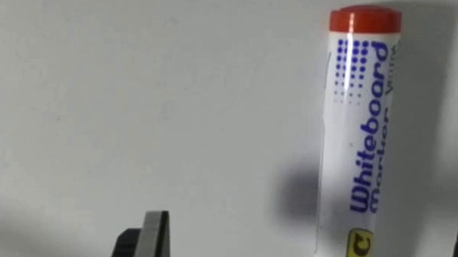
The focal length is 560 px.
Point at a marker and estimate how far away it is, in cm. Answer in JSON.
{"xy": [365, 26], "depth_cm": 15.9}
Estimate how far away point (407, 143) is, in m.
0.18
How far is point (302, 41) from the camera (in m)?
0.18
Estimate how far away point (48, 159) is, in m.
0.20
